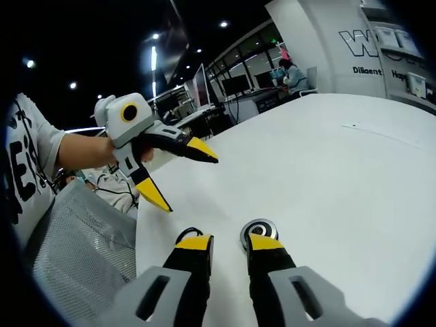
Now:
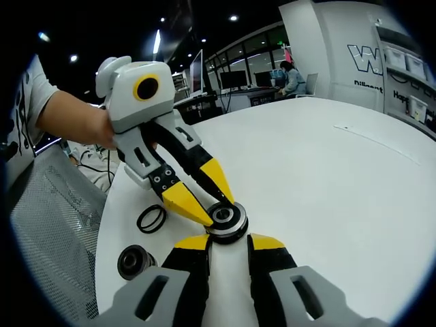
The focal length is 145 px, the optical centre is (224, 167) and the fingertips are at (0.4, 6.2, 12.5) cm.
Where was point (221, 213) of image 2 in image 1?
[255, 230]
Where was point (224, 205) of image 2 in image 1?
[256, 223]
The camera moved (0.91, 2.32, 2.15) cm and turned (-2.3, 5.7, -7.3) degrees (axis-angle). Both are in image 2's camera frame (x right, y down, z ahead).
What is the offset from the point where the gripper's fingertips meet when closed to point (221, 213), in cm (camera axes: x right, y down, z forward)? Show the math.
Same point in image 1: (255, 230)
Lens distortion: too large to triangulate
Depth ≈ 13.1 cm
Right of the camera = (x - centre x) * depth / focal length = (221 - 224) * 13.1 / 145 = -0.3 cm
Down from the camera = (y - centre y) * depth / focal length = (213 - 167) * 13.1 / 145 = 4.2 cm
From the fingertips = (right, down, depth) - fingertips = (-0.3, 4.2, 13.1) - (0.4, 6.2, 12.5) = (-0.7, -2.0, 0.6) cm
Would closing now pinch that exact spot? no
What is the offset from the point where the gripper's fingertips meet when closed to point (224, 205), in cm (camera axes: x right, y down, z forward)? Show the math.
Same point in image 1: (256, 223)
Lens distortion: too large to triangulate
Depth ≈ 13.7 cm
Right of the camera = (x - centre x) * depth / focal length = (224 - 224) * 13.7 / 145 = 0.0 cm
Down from the camera = (y - centre y) * depth / focal length = (205 - 167) * 13.7 / 145 = 3.6 cm
From the fingertips = (right, down, depth) - fingertips = (0.0, 3.6, 13.7) - (0.4, 6.2, 12.5) = (-0.4, -2.6, 1.2) cm
Would closing now pinch that exact spot? no
